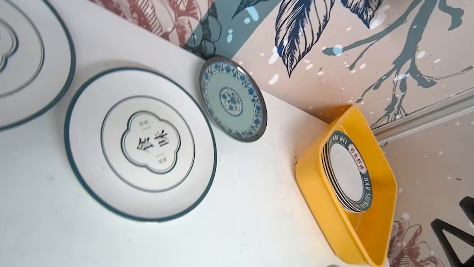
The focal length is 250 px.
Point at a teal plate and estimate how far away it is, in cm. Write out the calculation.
Location: (230, 91)
Edge pixels: (207, 60), (258, 138)
Span in pixels = √((258 - 207)² + (138 - 60)²) = 93 px
True span ≈ 15.0 cm
Depth = focal length · true span / span in pixels = 250 · 15.0 / 93 = 40.3 cm
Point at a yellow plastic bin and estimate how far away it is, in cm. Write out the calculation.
Location: (341, 229)
Edge pixels: (323, 135), (386, 259)
Span in pixels = √((386 - 323)² + (259 - 135)²) = 139 px
True span ≈ 25.2 cm
Depth = focal length · true span / span in pixels = 250 · 25.2 / 139 = 45.3 cm
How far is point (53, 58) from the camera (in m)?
0.255
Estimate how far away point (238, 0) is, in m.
0.364
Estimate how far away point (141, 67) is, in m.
0.326
